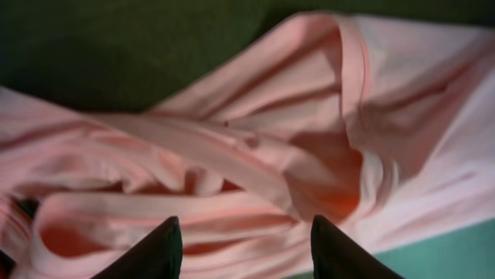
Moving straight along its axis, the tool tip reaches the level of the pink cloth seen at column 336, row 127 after 10.7 cm.
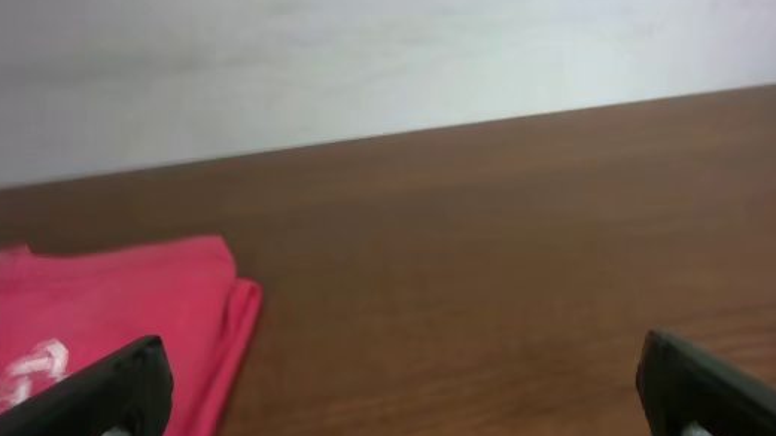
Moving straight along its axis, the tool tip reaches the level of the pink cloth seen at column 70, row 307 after 17.7 cm.
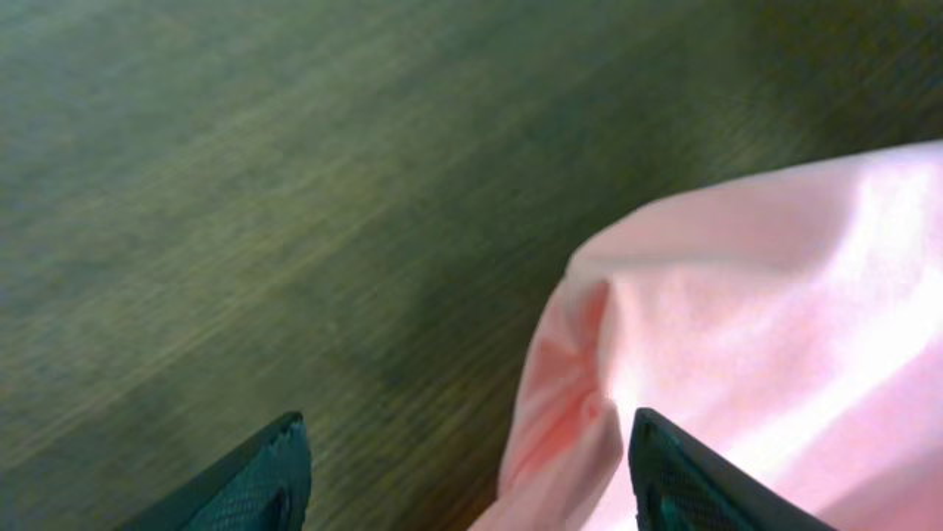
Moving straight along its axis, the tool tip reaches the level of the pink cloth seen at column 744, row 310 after 4.0 cm.
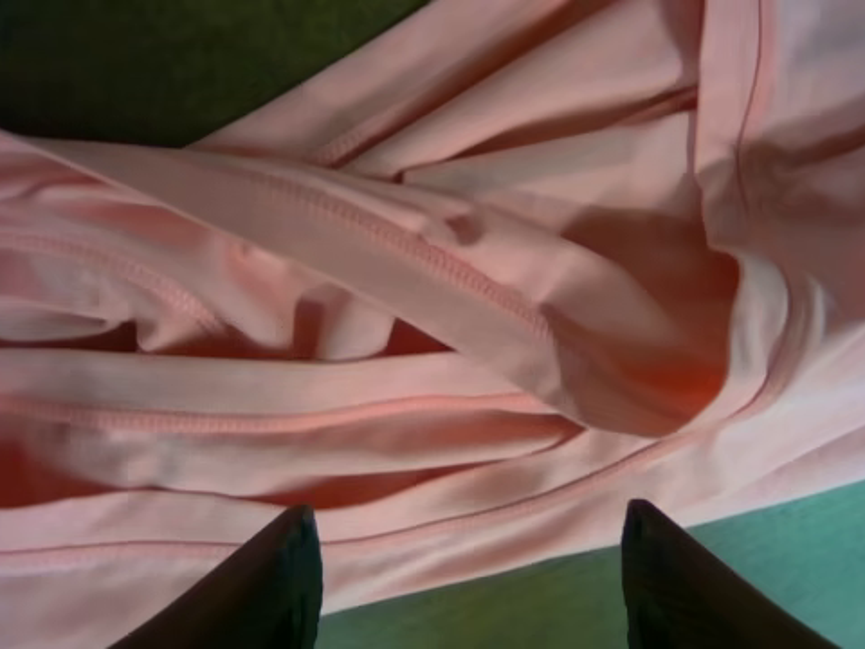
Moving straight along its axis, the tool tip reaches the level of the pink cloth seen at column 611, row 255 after 10.5 cm.
